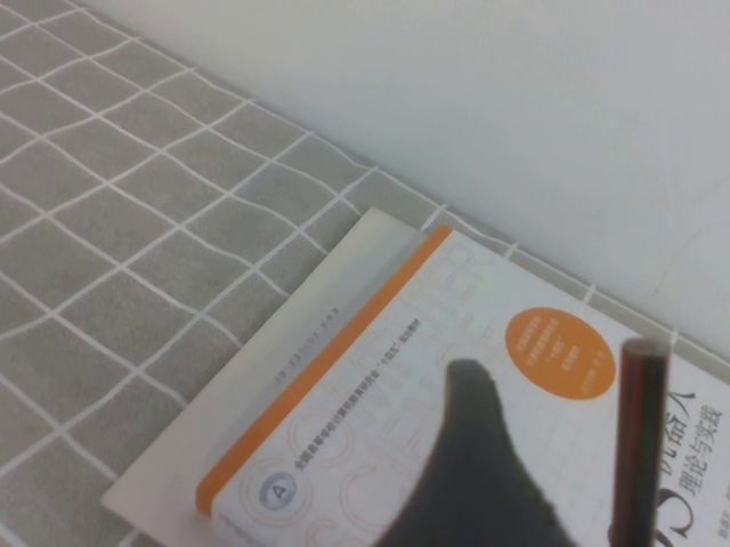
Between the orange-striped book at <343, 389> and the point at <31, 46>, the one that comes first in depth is the orange-striped book at <343, 389>.
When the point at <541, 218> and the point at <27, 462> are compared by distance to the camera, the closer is the point at <27, 462>.
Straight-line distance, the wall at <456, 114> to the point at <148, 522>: 25.0 cm.
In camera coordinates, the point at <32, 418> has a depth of 25.2 cm.
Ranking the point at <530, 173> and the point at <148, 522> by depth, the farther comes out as the point at <530, 173>.
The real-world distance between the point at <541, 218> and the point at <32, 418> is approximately 26.8 cm.
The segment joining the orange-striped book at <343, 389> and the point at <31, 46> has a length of 30.7 cm.
